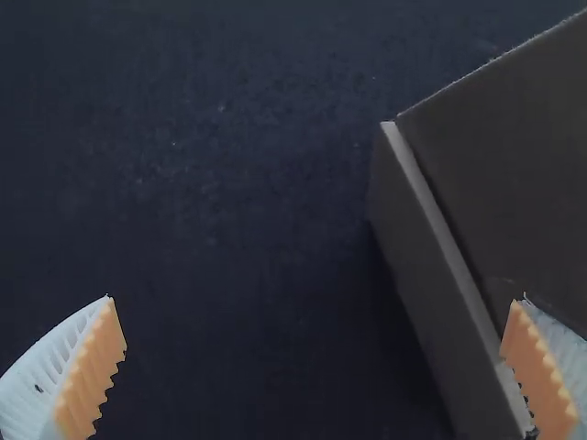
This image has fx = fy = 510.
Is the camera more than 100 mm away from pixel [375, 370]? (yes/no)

Yes

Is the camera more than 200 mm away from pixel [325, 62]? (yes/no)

Yes

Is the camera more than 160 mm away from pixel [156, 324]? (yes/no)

Yes

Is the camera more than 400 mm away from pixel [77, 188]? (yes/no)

No

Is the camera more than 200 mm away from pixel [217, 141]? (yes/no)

Yes

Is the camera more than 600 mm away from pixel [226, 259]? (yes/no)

No

